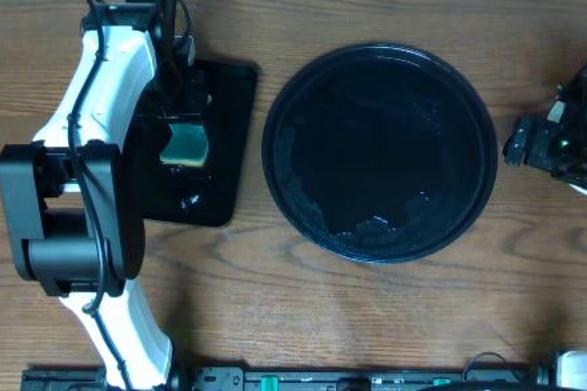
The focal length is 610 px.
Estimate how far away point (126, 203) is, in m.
0.510
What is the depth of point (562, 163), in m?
0.765
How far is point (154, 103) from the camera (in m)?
0.778
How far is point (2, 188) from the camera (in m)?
0.481
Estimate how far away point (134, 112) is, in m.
0.805
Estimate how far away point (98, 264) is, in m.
0.500
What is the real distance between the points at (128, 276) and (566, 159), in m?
0.533
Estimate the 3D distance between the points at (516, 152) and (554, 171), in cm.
5.3
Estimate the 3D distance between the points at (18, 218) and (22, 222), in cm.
0.4
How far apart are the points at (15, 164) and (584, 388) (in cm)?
57.9
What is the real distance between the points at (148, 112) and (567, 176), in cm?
55.4
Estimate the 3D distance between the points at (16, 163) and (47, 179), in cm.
4.4
